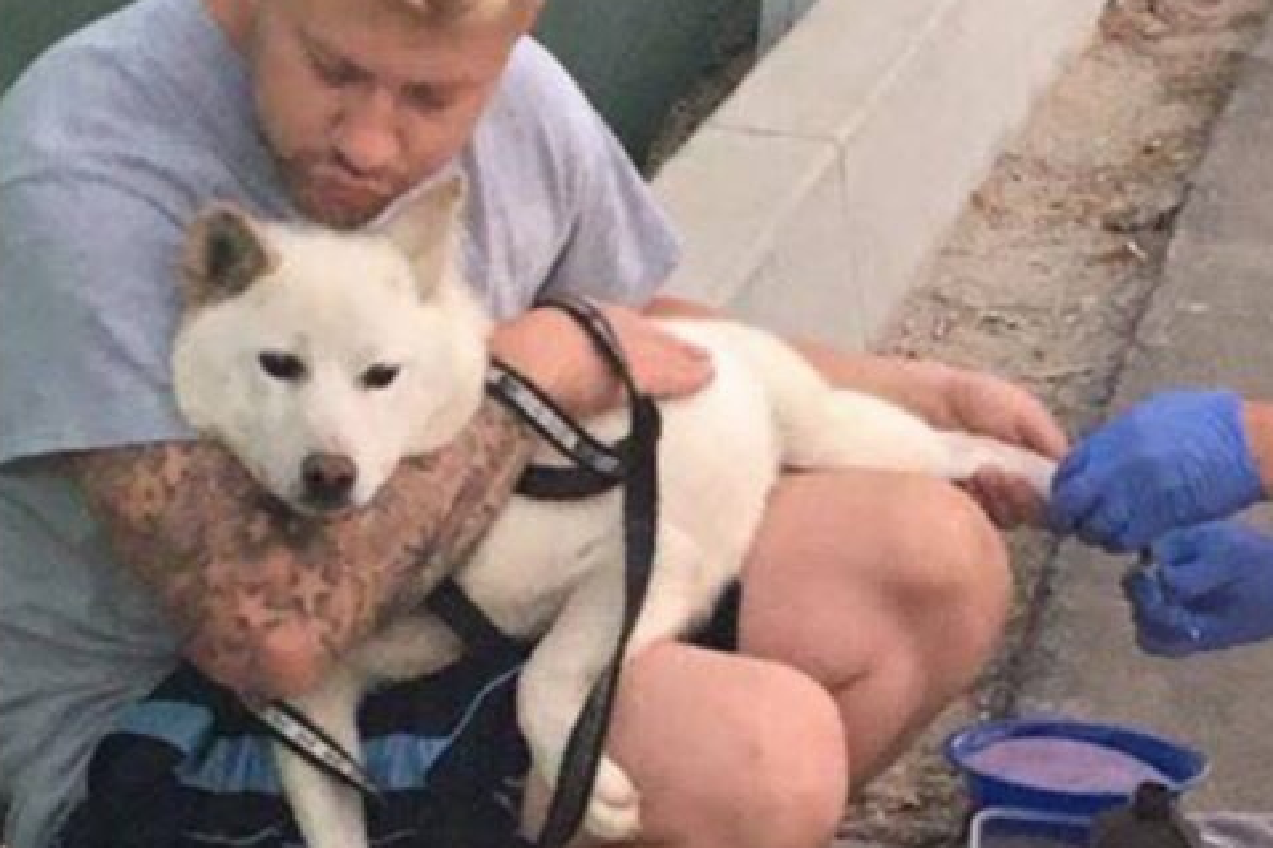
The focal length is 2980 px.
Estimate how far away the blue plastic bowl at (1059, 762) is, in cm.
343.9
